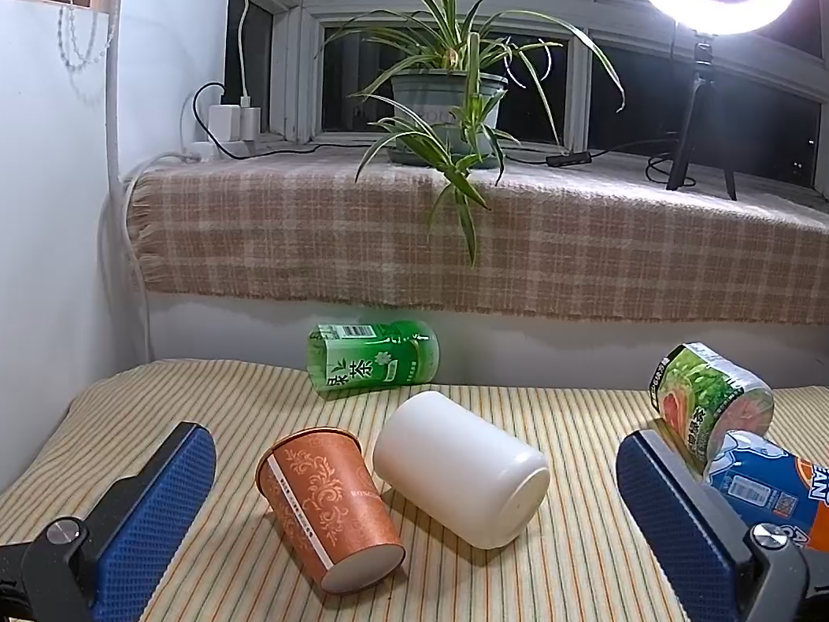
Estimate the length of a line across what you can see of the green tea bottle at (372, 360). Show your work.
Real size ≈ 6.3 cm
Opposite edges: (371, 323), (374, 391)
Size in pixels = √((374 - 371)² + (391 - 323)²) = 68 px
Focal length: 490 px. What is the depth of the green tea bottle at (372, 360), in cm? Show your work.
Distance = focal length × real size / size in pixels = 490 × 6.3 / 68 = 45.4 cm
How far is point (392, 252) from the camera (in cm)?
47.5
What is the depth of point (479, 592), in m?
0.242
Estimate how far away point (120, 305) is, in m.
0.498
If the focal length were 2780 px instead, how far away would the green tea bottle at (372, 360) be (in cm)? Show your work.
Distance = focal length × real size / size in pixels = 2780 × 6.3 / 68 = 257.6 cm
